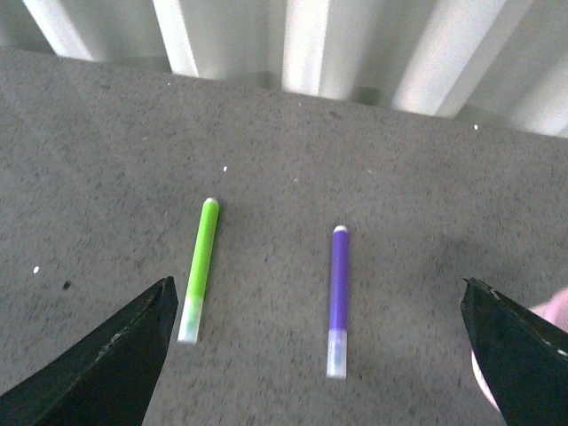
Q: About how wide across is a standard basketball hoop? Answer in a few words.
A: About 46 cm (18 inches)
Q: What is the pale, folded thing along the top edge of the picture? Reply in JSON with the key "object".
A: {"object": "curtain"}
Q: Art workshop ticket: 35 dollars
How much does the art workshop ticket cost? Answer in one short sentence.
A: The art workshop ticket costs 35 dollars.
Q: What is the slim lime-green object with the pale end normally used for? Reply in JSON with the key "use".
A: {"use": "writing or drawing"}
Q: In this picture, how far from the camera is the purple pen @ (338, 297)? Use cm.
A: The estimated depth of the purple pen @ (338, 297) from the camera is 30.5 cm.
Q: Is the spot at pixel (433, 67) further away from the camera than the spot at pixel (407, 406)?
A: Yes.
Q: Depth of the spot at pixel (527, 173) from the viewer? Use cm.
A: Measured from the camera, the spot at pixel (527, 173) is 40.1 cm away.
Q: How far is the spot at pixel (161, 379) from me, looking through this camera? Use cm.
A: The depth of the spot at pixel (161, 379) is 27.4 cm.
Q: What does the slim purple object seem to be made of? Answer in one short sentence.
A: It seems to be made of plastic.
